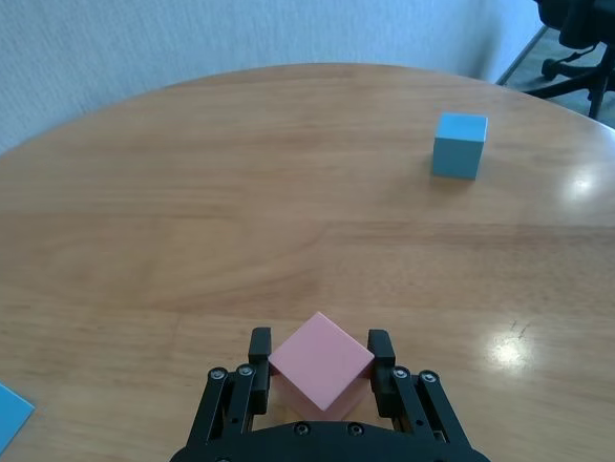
The table near (x=279, y=193) — depth?
A: 6.3 inches
B: 11.4 inches
B
Pixel (x=317, y=97) — depth?
A: 29.4 inches
B: 14.9 inches
B
Pixel (x=555, y=64) — depth?
A: 69.5 inches
B: 37.9 inches
A
Pixel (x=366, y=249) — depth?
A: 9.6 inches
B: 19.3 inches
A
